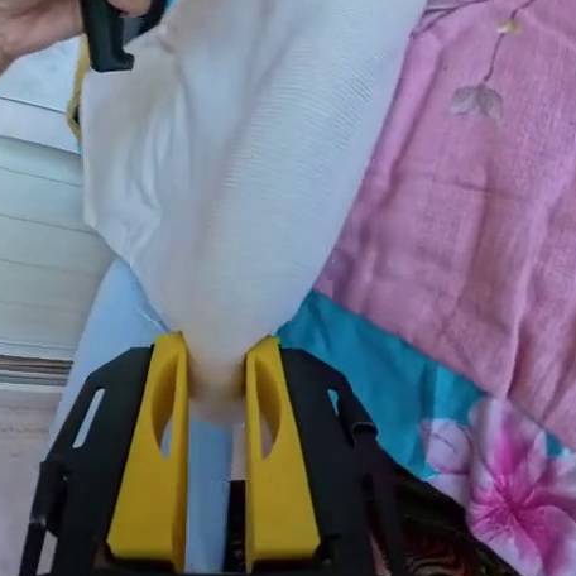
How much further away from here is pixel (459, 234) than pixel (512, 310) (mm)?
Roughly 21 mm.
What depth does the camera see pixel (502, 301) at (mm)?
Roughly 139 mm.
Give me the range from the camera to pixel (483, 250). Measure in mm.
Roughly 148 mm.
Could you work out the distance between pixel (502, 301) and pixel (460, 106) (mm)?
Roughly 94 mm.
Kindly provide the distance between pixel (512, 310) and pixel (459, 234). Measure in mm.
Roughly 41 mm.
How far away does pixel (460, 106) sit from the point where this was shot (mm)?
Roughly 159 mm.
